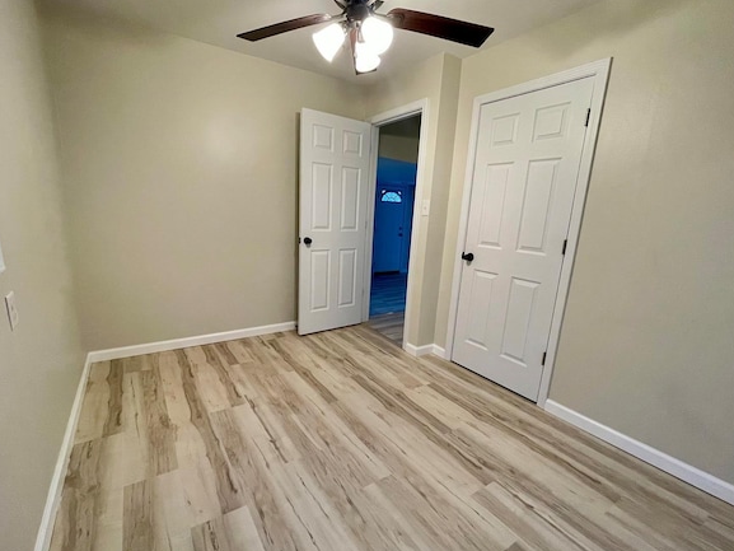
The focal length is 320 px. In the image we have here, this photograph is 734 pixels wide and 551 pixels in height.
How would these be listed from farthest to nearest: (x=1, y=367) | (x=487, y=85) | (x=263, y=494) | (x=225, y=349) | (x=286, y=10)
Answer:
(x=225, y=349) > (x=487, y=85) > (x=286, y=10) > (x=263, y=494) > (x=1, y=367)

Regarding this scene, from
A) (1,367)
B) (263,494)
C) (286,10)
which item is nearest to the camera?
(1,367)

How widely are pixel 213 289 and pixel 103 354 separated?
2.98 ft

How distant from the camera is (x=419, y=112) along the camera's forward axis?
8.84ft

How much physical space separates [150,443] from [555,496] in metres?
2.01

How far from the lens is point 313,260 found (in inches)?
123

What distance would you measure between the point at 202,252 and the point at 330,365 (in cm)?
144

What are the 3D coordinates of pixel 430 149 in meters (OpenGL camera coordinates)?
(0.50, 0.99, -2.58)

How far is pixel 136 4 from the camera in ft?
6.65

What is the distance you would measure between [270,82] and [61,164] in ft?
5.37

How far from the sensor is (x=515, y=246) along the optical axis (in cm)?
227

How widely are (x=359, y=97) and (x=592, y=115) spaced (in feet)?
6.97

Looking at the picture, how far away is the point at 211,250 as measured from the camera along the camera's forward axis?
9.09ft

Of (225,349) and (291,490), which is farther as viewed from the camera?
(225,349)

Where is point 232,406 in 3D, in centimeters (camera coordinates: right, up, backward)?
(-85, -82, -201)

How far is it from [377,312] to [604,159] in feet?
9.13

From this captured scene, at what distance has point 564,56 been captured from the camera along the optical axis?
196cm

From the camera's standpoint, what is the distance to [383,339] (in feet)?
10.5

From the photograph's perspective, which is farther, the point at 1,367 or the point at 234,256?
the point at 234,256

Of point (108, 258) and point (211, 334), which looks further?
point (211, 334)

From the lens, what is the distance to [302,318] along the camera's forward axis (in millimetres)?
3148

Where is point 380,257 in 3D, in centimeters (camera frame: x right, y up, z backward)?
(27, 34, -641)

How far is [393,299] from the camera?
4685mm
